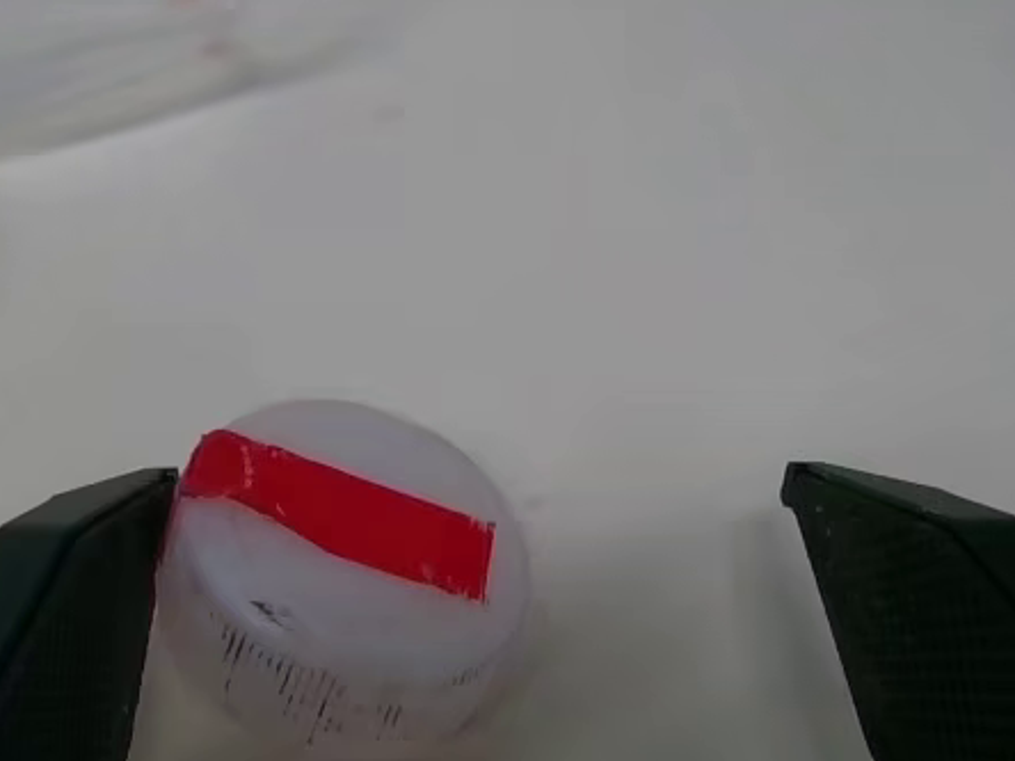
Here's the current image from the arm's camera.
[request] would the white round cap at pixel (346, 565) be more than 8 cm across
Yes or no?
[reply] no
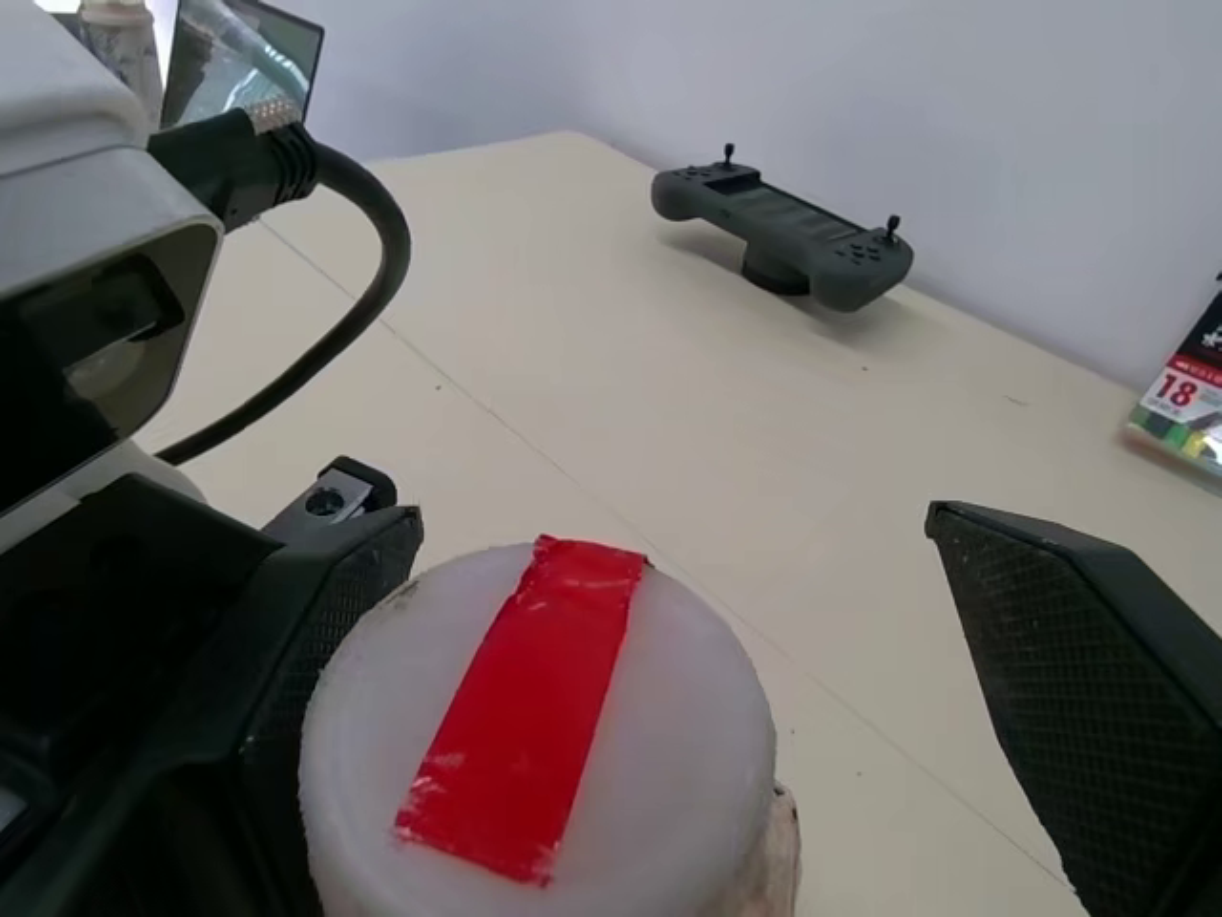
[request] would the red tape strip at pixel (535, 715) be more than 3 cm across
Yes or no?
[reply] no
